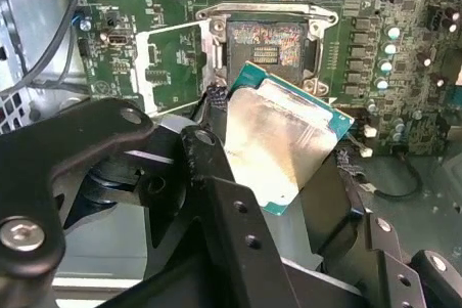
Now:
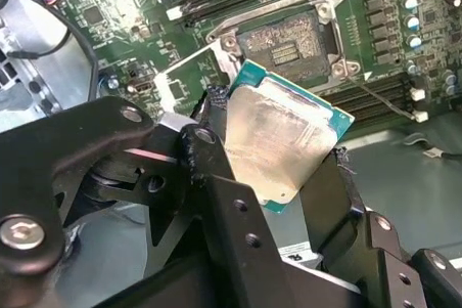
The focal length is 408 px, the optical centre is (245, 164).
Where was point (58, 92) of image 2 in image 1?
[19, 13]
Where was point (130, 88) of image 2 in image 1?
[102, 36]
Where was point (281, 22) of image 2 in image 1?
[273, 24]
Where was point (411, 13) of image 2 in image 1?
[386, 58]
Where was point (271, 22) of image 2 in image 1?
[263, 21]
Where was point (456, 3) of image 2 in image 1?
[426, 63]
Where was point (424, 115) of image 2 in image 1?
[369, 151]
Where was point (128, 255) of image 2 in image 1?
hidden
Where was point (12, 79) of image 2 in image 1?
out of view
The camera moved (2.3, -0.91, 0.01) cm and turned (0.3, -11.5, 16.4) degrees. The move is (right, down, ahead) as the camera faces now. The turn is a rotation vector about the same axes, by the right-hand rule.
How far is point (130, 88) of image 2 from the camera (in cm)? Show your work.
Match in image 1: (102, 36)
Lens distortion: small
Without the rotation = (102, 36) rotated by (-0.3, 11.5, -16.4) degrees = (160, 77)
Disparity in x = 160 − 130 = 30 px
Pixels from centre = 160 − 245 = -85 px
Depth = (focal length × move right − pixels from centre × move ahead) ÷ disparity = (408 × 2.3 − (-85) × 0.01) ÷ 30 = (938.4 − (-0.85)) ÷ 30 = 939.25 ÷ 30 = 31.3 cm
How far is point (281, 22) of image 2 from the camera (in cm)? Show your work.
Match in image 1: (273, 24)
Lens distortion: small
Without the rotation = (273, 24) rotated by (-0.3, 11.5, -16.4) degrees = (314, 9)
Disparity in x = 314 − 281 = 33 px
Pixels from centre = 314 − 245 = 69 px
Depth = (focal length × move right − pixels from centre × move ahead) ÷ disparity = (408 × 2.3 − 69 × 0.01) ÷ 33 = (938.4 − 0.69) ÷ 33 = 937.71 ÷ 33 = 28.4 cm
